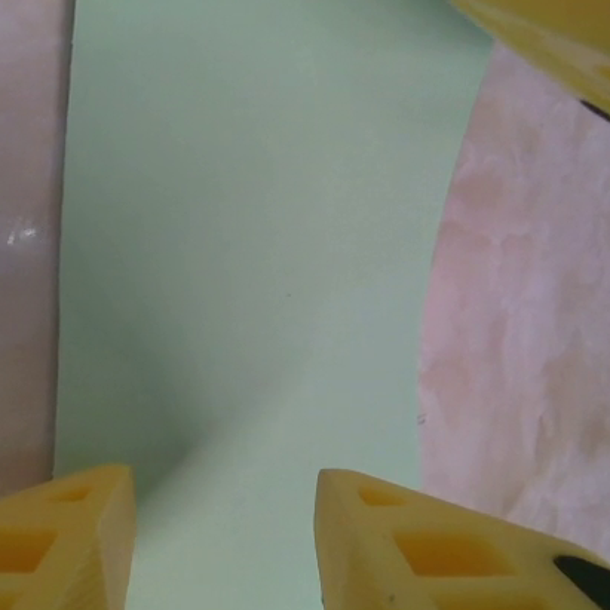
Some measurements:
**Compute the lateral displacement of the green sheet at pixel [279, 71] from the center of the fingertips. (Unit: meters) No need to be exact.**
right: 0.01

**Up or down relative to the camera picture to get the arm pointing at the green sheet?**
up

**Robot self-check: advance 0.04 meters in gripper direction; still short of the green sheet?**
yep

